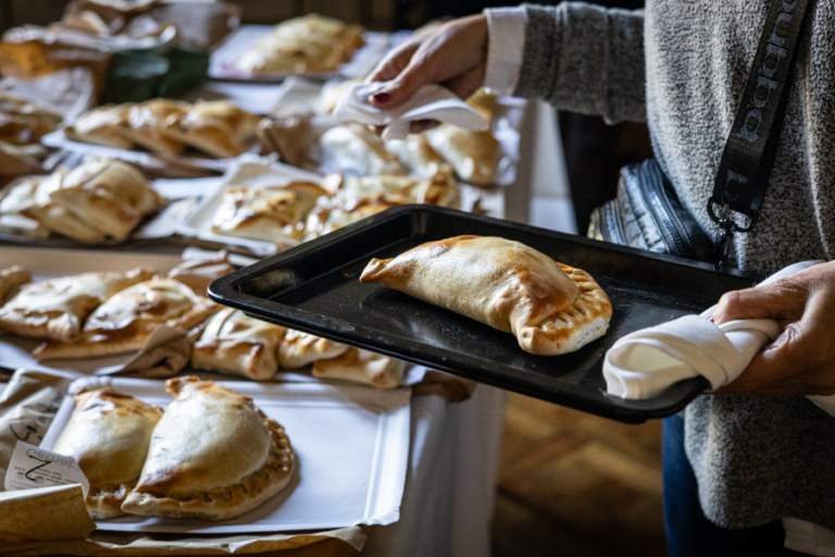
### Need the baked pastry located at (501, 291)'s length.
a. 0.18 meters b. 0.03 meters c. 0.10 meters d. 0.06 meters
a.

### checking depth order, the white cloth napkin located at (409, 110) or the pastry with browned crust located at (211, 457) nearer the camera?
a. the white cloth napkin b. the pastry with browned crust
b.

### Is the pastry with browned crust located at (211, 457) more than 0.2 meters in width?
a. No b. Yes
a.

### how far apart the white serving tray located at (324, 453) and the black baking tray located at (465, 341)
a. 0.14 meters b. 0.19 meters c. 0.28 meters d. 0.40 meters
b.

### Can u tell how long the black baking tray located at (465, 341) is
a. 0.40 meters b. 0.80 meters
a.

